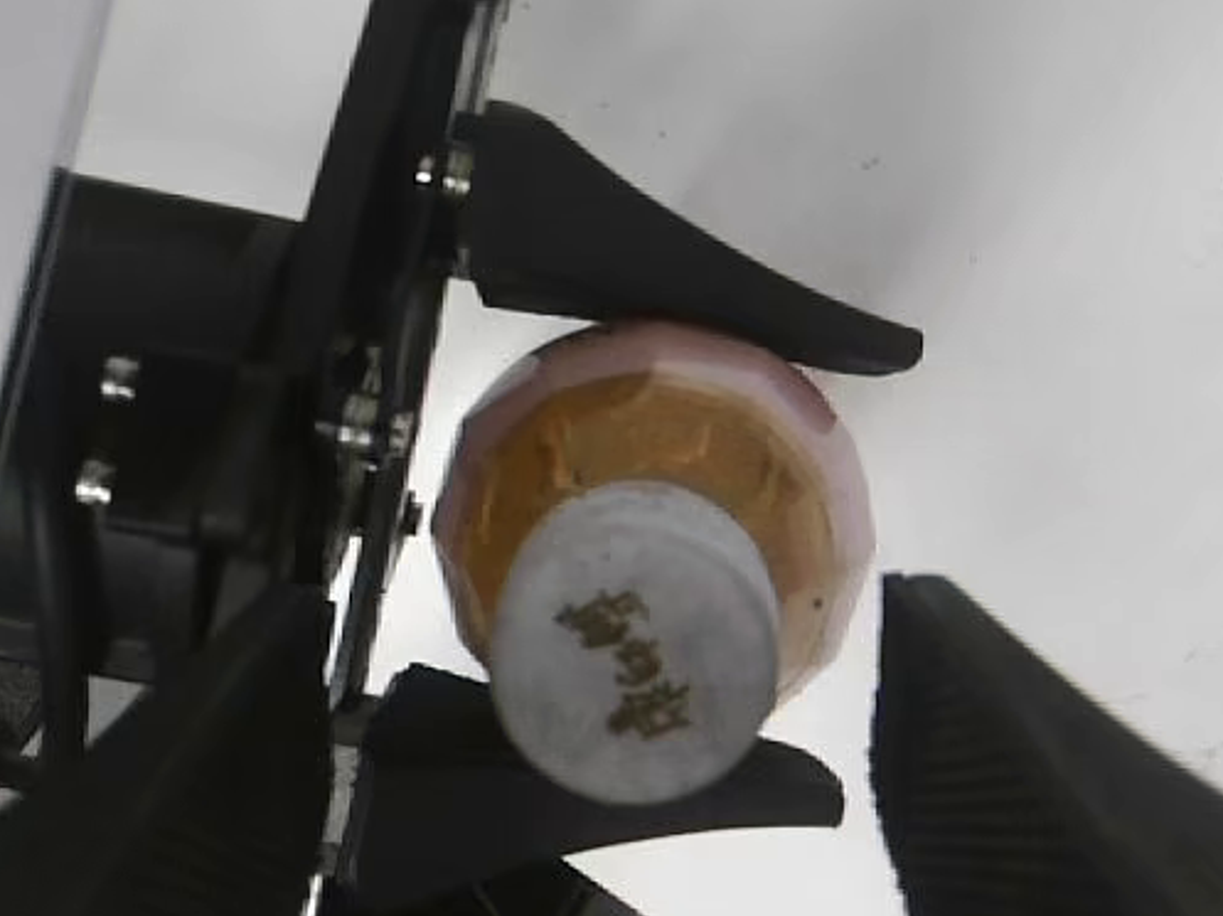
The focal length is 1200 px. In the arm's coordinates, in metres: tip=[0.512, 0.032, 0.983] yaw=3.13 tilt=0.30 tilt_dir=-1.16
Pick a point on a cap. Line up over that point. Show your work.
Cap: at (636, 641)
Spot straight below the gripper: (604, 673)
Error right in the picture ≈ 0.004 m
Error up in the picture ≈ 0.007 m
Picture right, in the arm's axes = (cos(yaw), sin(yaw)) = (cos(3.13), sin(3.13)) = (-1.000, 0.012)
Picture up, in the arm's axes = (-sin(yaw), cos(yaw)) = (-0.012, -1.000)
Move = error right × picture right + error up × picture up = 0.004 × (-1.000, 0.012) + 0.007 × (-0.012, -1.000) = (-0.004, -0.007) m
New position = tip + move = (0.512, 0.032) + (-0.004, -0.007) = (0.508, 0.025) m
Length of the move = √((-0.004)² + (-0.007)²) = 0.008 m
Lined up before the move (within 0.02 m)? 0.008 < 0.02, so yes
